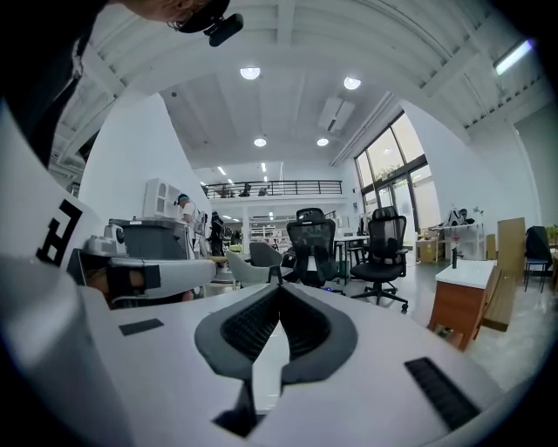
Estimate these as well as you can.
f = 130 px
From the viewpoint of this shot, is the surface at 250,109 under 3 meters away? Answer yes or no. no
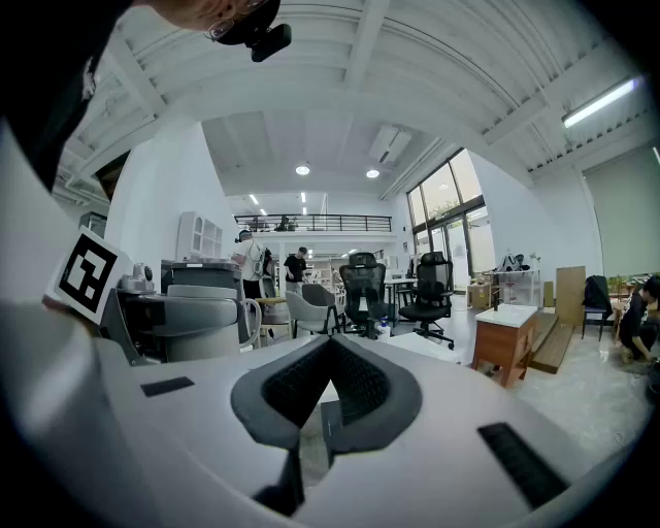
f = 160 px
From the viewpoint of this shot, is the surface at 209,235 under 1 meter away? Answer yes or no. no
